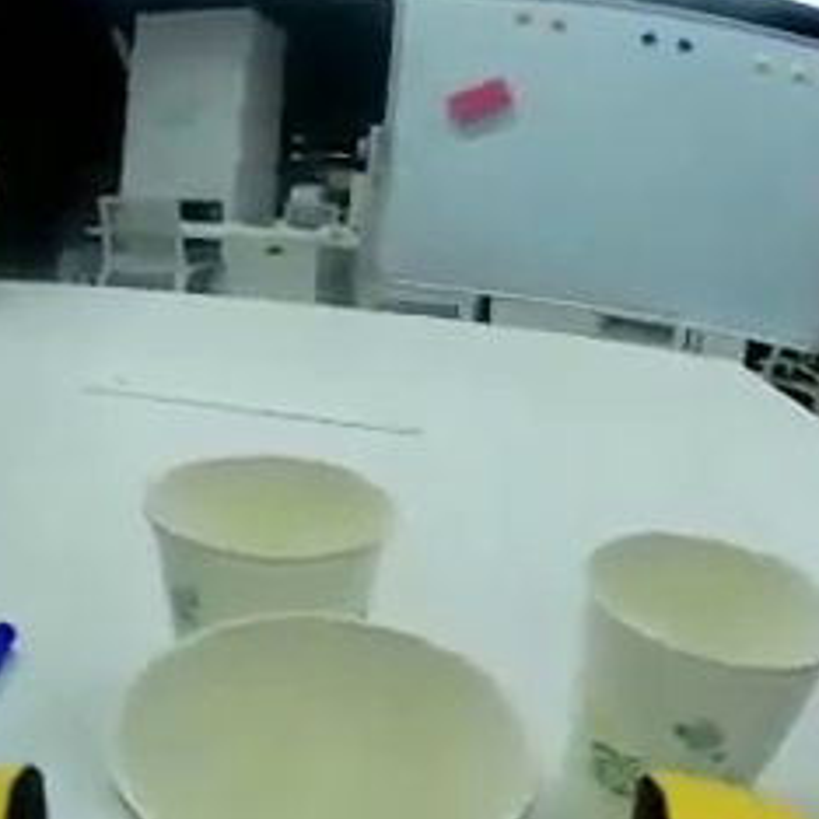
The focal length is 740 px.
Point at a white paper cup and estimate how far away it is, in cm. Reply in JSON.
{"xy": [264, 533], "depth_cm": 23.6}
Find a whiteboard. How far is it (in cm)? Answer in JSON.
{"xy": [607, 155], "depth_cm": 121.3}
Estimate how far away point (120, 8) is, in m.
5.120
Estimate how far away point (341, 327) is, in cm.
101.8
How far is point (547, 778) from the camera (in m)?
0.214
